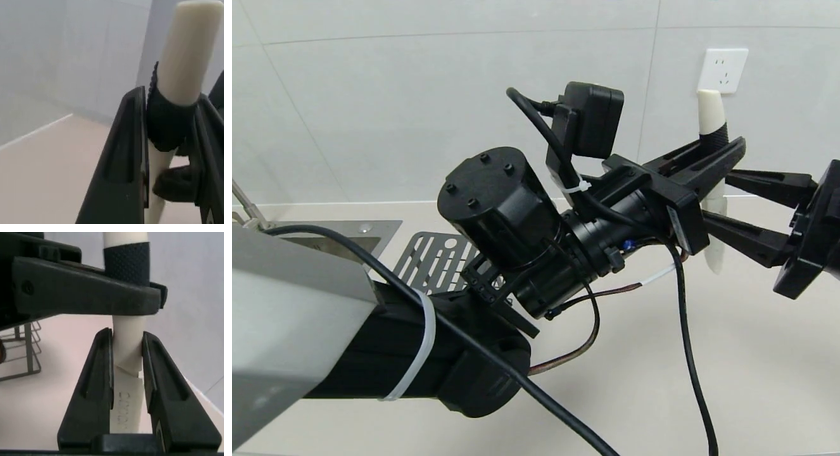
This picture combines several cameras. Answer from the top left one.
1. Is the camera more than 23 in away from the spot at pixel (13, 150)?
Yes.
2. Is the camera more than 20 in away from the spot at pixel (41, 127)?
Yes.
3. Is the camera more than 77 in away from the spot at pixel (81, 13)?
No.
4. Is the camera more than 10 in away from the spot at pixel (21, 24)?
Yes.
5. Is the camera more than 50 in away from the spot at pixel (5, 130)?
No.
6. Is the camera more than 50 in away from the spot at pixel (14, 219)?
No.
